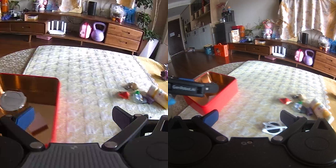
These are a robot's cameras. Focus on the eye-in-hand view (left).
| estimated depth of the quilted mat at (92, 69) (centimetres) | 50 |
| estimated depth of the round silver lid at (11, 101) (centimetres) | 27 |
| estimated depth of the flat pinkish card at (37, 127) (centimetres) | 25 |
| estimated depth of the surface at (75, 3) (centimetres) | 153 |
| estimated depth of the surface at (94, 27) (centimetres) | 161 |
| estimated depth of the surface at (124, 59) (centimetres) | 62 |
